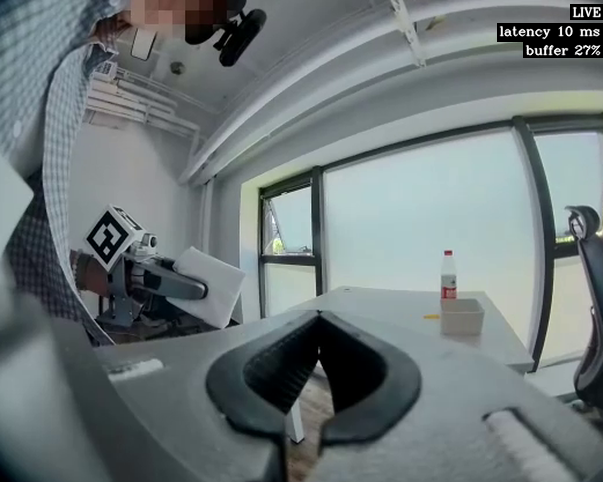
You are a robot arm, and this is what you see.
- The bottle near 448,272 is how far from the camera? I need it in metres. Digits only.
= 0.52
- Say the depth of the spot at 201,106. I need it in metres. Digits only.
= 2.02
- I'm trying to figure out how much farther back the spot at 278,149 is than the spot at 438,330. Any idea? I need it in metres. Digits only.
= 1.12
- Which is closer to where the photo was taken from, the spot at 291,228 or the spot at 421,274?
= spot at 421,274
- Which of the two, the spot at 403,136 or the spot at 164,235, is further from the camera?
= spot at 164,235
